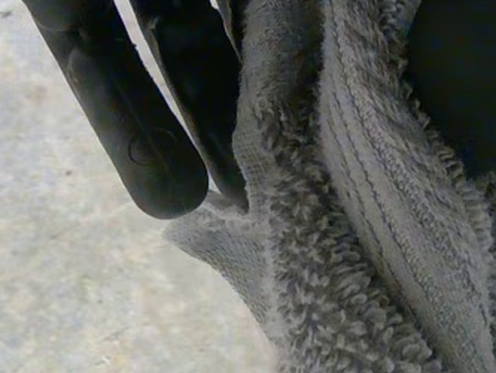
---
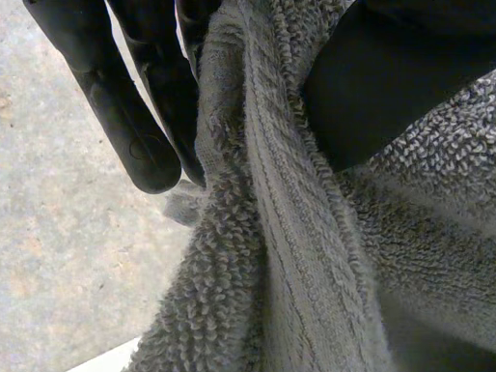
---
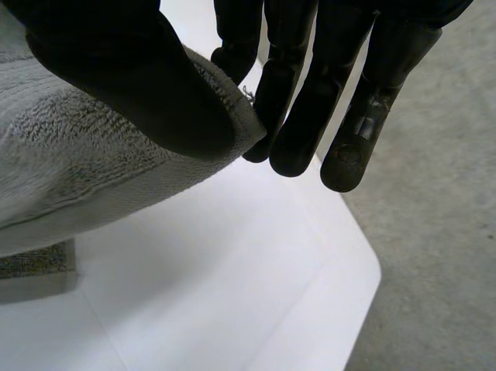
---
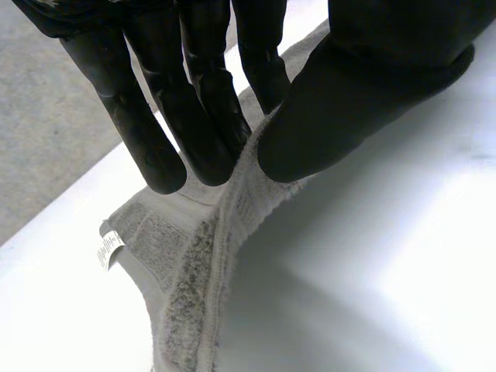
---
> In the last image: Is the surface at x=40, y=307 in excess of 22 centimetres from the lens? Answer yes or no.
yes
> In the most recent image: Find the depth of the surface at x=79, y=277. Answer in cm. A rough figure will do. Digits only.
44
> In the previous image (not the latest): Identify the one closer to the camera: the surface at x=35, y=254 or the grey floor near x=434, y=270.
surface at x=35, y=254
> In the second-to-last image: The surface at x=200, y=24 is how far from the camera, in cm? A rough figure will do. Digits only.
61
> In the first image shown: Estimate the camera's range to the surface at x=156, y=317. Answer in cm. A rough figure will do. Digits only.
65
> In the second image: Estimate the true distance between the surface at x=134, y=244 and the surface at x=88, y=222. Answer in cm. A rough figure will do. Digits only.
8
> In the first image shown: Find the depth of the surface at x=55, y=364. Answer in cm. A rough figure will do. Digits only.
62
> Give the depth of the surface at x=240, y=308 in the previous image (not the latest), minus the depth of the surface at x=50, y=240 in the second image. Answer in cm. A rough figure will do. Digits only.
-21
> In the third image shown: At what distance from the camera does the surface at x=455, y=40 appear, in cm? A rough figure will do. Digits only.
49
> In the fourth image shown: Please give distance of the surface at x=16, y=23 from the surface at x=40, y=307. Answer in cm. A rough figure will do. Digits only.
51
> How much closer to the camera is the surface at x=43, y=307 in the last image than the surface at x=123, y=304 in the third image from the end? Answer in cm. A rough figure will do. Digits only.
18
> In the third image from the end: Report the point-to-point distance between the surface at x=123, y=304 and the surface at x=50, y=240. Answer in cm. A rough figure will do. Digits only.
15
